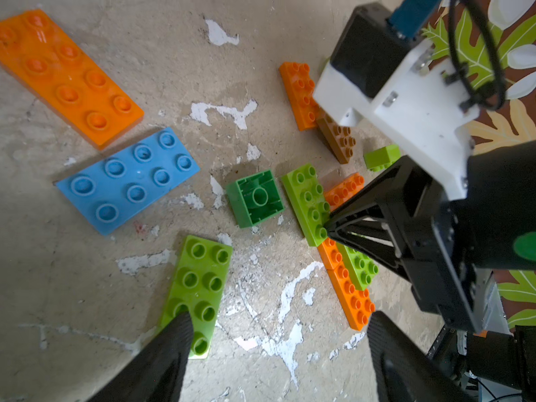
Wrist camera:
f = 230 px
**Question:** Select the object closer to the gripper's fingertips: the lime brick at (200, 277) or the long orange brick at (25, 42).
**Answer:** The lime brick

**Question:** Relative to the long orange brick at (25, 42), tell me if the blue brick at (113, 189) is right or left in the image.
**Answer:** Right

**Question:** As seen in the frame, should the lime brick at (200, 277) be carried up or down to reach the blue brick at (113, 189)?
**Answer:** Up

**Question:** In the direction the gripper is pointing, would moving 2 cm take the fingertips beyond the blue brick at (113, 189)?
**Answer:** No

